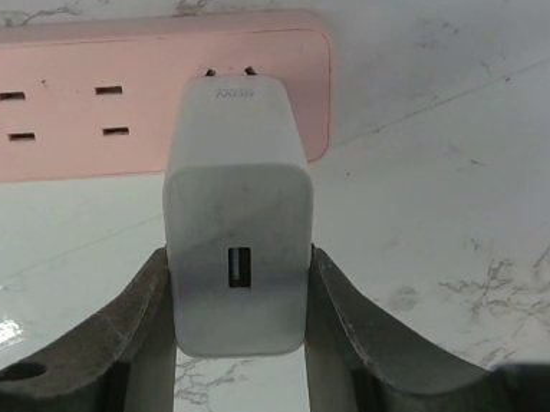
Q1. Turn the image a quarter turn anticlockwise: which of the pink power strip at x=75, y=101 or the white plug at x=239, y=188 is then nearer the left-hand edge?
A) the white plug
B) the pink power strip
A1. B)

Q2. If I tell someone standing where the camera is to look left of the white plug at x=239, y=188 to find the pink power strip at x=75, y=101, is that correct advice?
A) yes
B) no
A2. A)

Q3. If your gaze crosses the photo side to side and lands on the pink power strip at x=75, y=101 later than the white plug at x=239, y=188, which edge is it heading toward, left or right?
A) left
B) right
A3. A)

